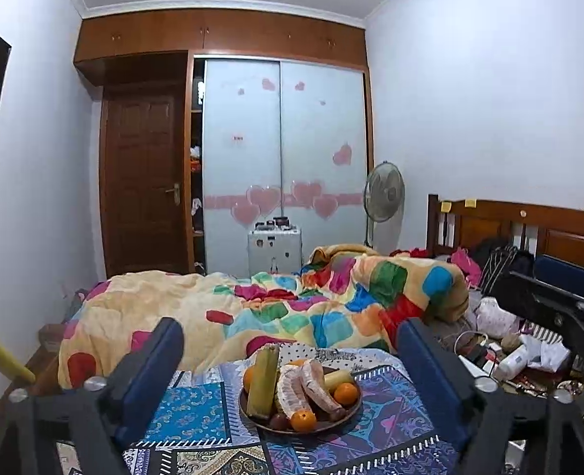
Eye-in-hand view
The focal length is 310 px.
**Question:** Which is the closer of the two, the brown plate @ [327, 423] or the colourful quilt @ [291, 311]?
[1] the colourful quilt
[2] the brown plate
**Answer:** 2

